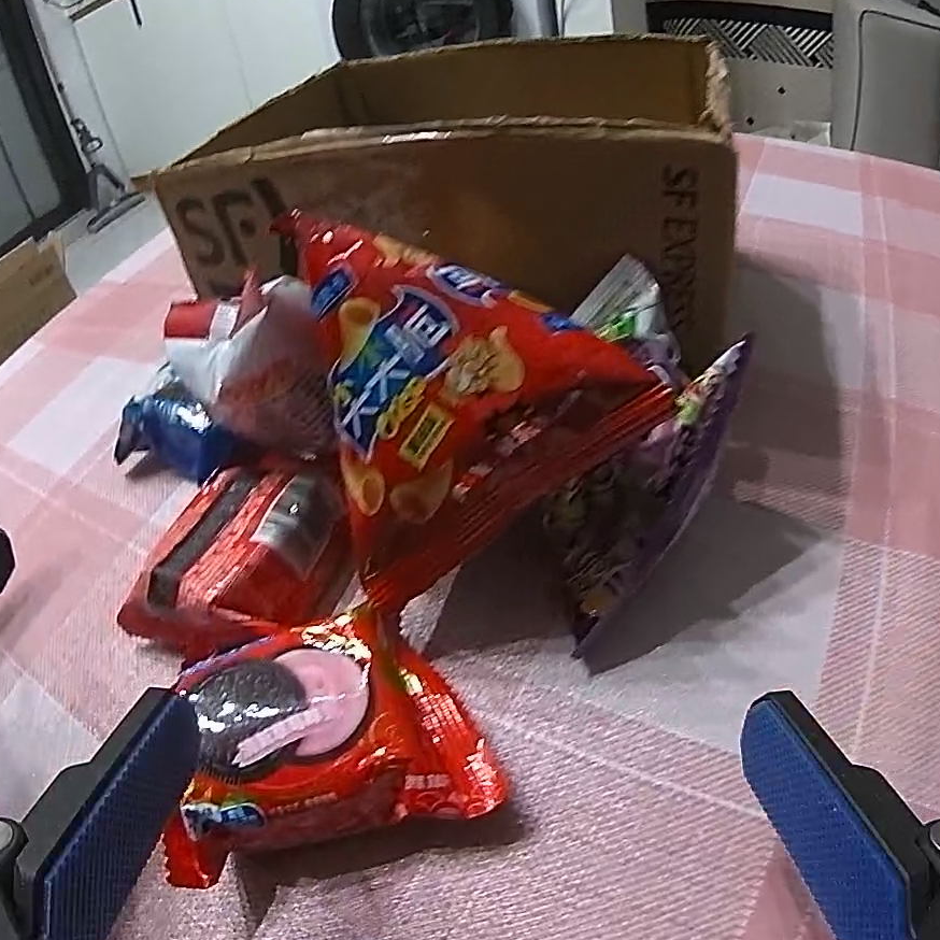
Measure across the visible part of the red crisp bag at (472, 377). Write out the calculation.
Physical span: about 7.6 cm
Endpoints: (333, 412), (612, 344)
Apparent span = sqrt((612 - 333)^2 + (412 - 344)^2) = 287 px
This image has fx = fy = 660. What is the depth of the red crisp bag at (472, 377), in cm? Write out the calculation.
Depth = focal length * physical span / apparent span = 660 * 7.6 / 287 = 17.5 cm
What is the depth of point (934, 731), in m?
0.15
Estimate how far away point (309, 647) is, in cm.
17.4
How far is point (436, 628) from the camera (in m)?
0.21
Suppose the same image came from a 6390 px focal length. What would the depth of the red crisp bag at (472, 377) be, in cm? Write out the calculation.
Depth = focal length * physical span / apparent span = 6390 * 7.6 / 287 = 169.2 cm
